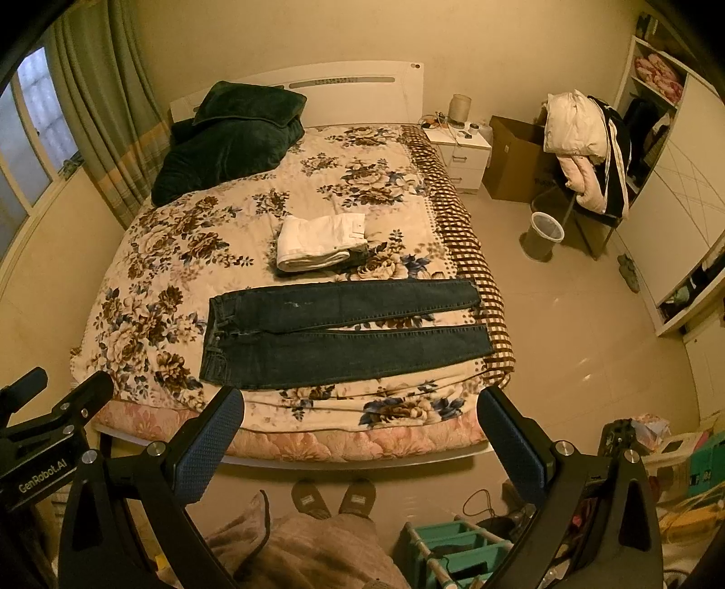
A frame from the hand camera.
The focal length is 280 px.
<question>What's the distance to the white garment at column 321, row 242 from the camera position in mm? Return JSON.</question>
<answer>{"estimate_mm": 873}</answer>
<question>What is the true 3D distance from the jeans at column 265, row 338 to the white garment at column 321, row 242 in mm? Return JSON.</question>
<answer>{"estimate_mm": 353}</answer>
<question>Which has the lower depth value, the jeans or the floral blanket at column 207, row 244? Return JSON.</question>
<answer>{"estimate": "jeans"}</answer>
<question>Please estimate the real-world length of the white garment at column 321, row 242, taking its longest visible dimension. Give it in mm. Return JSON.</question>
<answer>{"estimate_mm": 293}</answer>
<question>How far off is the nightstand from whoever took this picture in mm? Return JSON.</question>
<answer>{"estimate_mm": 1660}</answer>
